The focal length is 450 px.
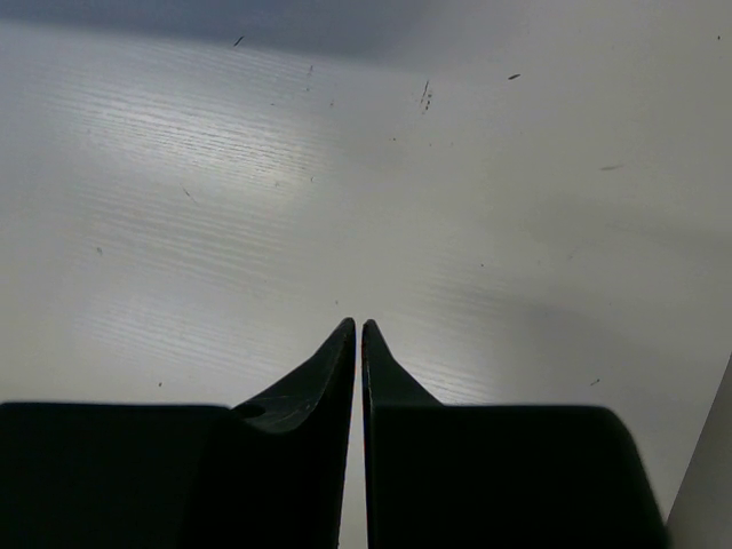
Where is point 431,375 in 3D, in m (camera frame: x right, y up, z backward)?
(0.037, -0.069, -0.299)

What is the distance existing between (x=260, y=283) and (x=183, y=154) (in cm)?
9.3

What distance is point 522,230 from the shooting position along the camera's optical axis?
28.0cm

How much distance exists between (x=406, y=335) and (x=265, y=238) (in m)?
0.110

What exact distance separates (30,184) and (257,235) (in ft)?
0.496

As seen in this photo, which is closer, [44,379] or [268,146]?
[268,146]

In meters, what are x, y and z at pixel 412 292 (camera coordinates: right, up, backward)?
(0.023, -0.013, -0.290)

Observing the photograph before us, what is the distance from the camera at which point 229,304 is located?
11.61 inches

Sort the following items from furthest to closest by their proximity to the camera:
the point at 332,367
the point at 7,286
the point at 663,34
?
the point at 7,286 > the point at 663,34 > the point at 332,367

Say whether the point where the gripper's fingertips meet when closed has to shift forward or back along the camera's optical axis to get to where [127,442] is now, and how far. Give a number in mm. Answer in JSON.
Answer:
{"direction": "back", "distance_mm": 117}

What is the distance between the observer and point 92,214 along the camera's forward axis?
0.288 meters

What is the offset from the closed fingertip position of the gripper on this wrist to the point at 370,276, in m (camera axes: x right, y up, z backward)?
(0.002, 0.016, -0.139)

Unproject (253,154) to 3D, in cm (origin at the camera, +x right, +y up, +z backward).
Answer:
(-7.6, 7.2, -27.8)

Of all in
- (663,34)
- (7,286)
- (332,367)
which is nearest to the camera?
(332,367)

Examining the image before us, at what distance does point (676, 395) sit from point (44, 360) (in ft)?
1.411

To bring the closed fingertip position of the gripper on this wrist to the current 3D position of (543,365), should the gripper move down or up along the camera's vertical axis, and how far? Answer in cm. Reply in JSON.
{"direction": "down", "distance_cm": 4.3}

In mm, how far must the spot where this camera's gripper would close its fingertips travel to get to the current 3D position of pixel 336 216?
145

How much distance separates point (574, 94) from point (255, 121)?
0.193 meters

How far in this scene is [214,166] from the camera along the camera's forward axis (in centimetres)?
28.0

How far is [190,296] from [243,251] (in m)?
0.048

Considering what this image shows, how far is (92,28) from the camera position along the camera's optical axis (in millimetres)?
268

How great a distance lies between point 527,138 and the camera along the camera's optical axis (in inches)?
10.65

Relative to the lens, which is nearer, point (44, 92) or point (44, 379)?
point (44, 92)

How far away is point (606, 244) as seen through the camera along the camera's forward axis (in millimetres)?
280

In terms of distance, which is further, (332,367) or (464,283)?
(464,283)

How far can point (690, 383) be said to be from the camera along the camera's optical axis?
29.3 cm

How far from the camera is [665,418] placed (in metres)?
0.298
